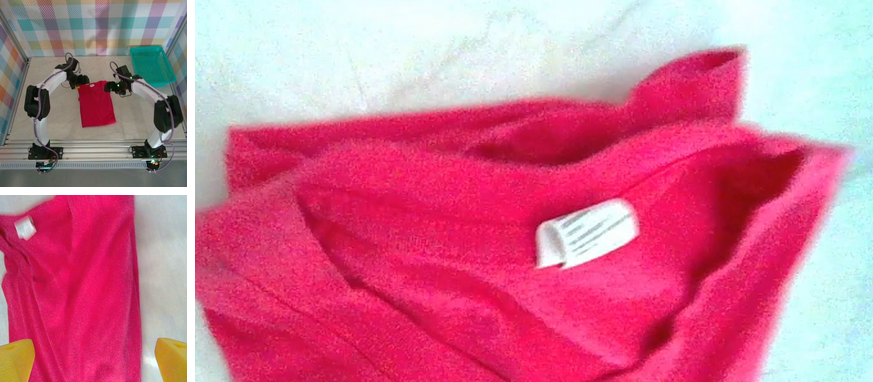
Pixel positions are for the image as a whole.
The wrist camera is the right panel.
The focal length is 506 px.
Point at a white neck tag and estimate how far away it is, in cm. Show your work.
Location: (585, 234)
Endpoints: (536, 252), (636, 218)
Size in pixels = sqrt((636 - 536)**2 + (252 - 218)**2) = 106 px
True size ~ 3.3 cm
Depth = focal length * true size / size in pixels = 506 * 3.3 / 106 = 15.8 cm
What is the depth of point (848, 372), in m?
0.356
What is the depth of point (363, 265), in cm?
14.5
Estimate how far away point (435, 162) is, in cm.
13.6
